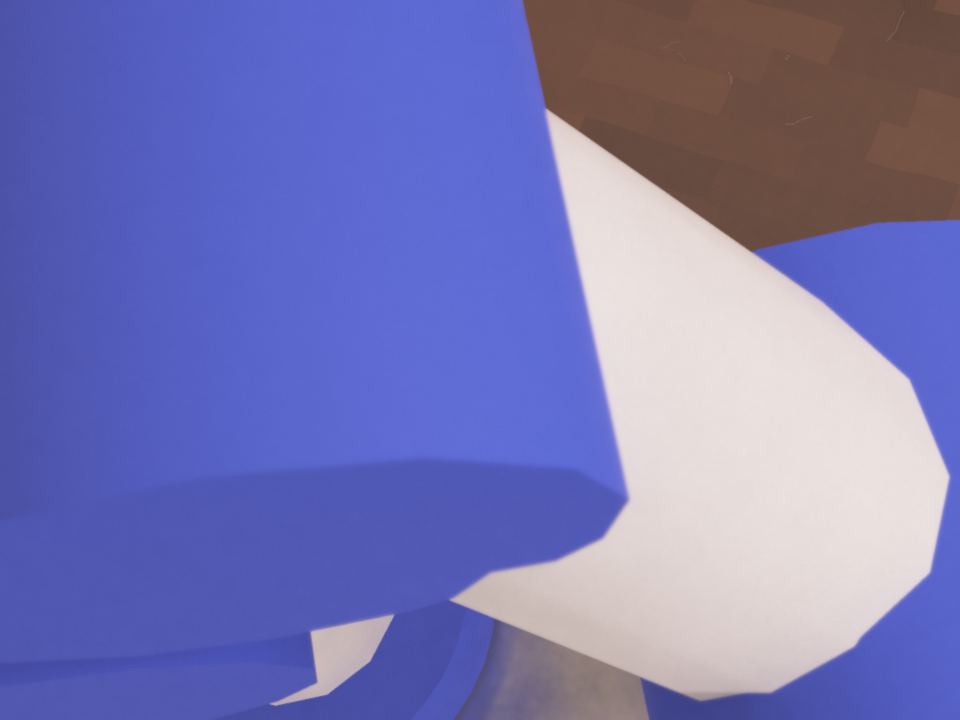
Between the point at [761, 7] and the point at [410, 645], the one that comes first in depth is the point at [410, 645].
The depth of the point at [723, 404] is 7in.
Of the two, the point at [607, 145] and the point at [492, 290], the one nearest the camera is the point at [492, 290].
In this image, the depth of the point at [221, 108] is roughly 5in.
